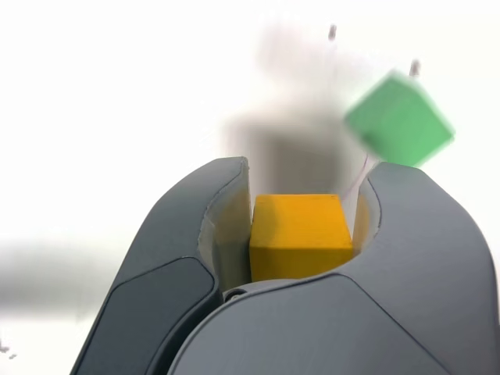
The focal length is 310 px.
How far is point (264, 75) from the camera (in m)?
0.197
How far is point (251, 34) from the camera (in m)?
0.186
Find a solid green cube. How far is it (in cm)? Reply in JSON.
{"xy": [396, 120], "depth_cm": 16.6}
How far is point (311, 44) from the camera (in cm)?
18.7
